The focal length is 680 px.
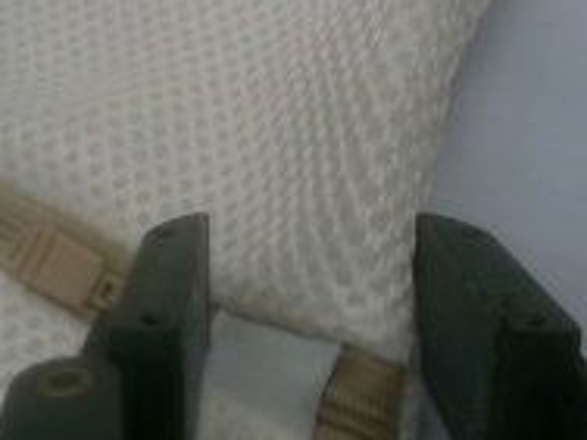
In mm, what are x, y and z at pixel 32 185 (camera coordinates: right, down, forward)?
(-49, -6, 125)

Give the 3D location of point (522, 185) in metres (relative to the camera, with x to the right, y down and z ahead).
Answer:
(0.048, -0.007, 0.146)

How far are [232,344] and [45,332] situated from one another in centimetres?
3.3

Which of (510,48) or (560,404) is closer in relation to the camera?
(560,404)

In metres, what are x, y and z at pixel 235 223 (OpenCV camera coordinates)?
(-0.010, 0.001, 0.116)

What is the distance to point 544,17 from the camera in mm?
160

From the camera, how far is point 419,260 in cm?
9.7

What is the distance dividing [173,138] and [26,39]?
0.178 feet

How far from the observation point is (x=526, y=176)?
5.76 inches

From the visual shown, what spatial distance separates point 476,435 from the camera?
0.252 feet

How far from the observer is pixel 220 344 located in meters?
0.10

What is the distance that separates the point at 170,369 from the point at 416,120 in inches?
2.37

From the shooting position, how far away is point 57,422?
60 millimetres

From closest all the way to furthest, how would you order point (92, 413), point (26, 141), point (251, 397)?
point (92, 413), point (251, 397), point (26, 141)

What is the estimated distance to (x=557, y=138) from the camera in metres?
0.15

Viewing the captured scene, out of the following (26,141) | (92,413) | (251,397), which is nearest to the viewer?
(92,413)

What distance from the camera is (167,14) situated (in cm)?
15.7

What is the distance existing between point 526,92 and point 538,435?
98 millimetres

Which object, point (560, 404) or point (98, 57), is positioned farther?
point (98, 57)

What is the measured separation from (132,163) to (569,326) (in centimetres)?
8.2

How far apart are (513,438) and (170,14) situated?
121 mm

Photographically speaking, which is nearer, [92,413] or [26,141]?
[92,413]

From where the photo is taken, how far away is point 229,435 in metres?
0.10
